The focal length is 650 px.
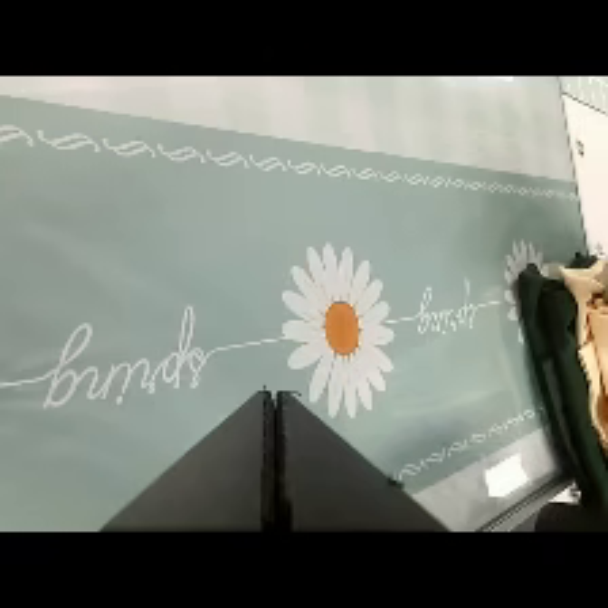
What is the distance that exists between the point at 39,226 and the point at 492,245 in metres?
0.466

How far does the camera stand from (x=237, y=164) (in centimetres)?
40.7

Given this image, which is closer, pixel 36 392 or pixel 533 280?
pixel 36 392

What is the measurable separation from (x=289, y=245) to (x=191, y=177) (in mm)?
85

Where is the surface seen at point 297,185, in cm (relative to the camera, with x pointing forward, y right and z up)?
(44.5, 1.0, 8.8)

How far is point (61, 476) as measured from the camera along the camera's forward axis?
302 mm

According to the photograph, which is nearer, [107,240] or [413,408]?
[107,240]

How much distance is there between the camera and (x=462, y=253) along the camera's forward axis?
0.599m

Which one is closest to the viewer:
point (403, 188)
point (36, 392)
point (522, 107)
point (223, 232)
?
point (36, 392)

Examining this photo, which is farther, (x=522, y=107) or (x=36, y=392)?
(x=522, y=107)

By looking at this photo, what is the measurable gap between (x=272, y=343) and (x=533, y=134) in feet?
1.658

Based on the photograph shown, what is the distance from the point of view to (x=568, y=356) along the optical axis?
0.658m

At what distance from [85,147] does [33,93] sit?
0.112 feet

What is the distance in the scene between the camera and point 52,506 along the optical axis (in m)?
0.297

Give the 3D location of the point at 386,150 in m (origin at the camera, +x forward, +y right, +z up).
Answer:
(0.529, 0.084, 0.133)

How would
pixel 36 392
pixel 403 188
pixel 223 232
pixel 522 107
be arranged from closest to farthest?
pixel 36 392 < pixel 223 232 < pixel 403 188 < pixel 522 107

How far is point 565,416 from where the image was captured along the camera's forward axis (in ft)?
2.167

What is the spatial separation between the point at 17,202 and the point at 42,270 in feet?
0.109

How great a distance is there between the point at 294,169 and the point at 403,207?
129 mm

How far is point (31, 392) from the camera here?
0.297m

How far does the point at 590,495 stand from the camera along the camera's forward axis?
26.08 inches

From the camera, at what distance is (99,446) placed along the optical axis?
1.040 ft

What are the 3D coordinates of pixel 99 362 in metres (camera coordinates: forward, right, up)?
(0.323, -0.091, -0.024)
